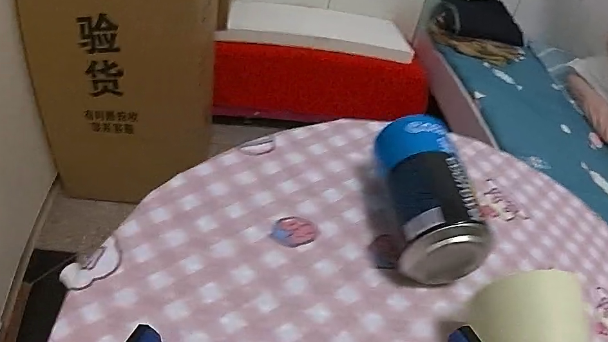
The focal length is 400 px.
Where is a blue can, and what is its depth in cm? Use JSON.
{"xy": [448, 239], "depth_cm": 22.3}
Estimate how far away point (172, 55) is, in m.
0.786
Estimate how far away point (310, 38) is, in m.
1.189
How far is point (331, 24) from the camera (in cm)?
127.9
